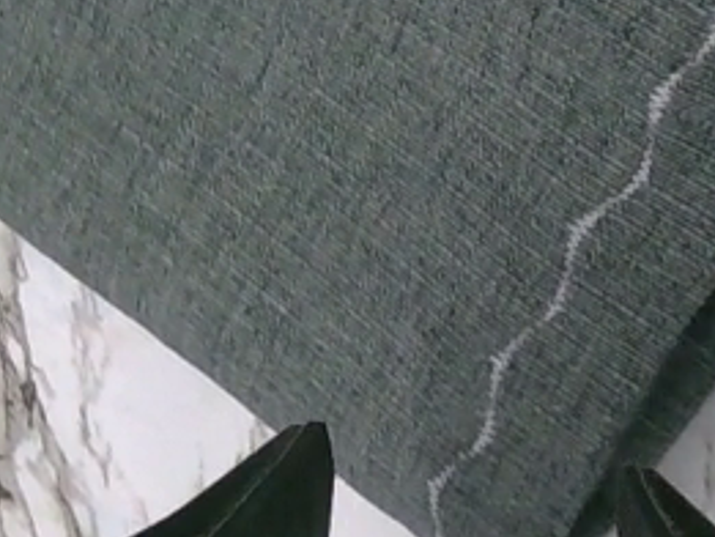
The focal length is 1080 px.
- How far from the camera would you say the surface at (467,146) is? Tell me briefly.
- Roughly 178 mm.
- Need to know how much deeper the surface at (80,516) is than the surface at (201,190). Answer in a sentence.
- That's about 61 mm.
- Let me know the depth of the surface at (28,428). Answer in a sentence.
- Its depth is about 269 mm.
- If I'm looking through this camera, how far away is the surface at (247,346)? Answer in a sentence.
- I'd say 199 mm.
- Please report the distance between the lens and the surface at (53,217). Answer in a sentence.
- Its depth is about 220 mm.
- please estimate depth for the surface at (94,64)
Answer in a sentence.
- That's 220 mm.
